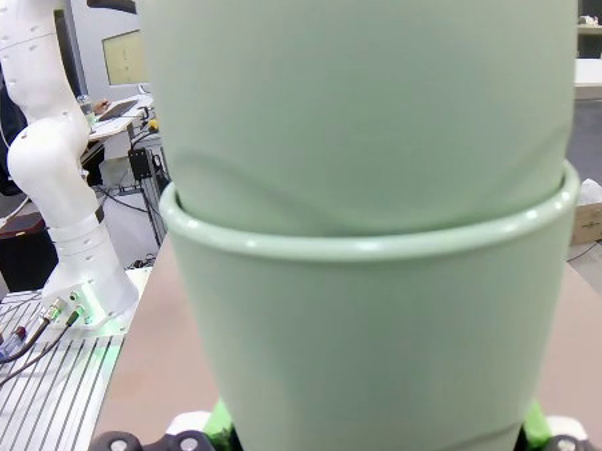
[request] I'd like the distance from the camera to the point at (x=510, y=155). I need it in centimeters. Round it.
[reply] 6 centimeters
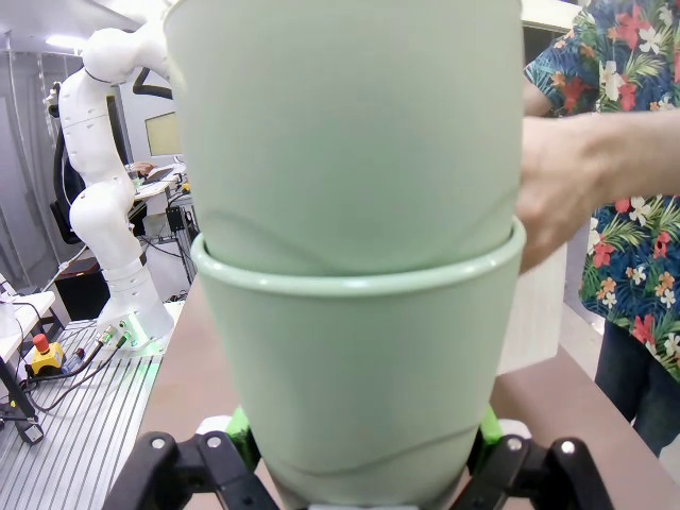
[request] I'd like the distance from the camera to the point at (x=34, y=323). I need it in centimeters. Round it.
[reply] 81 centimeters
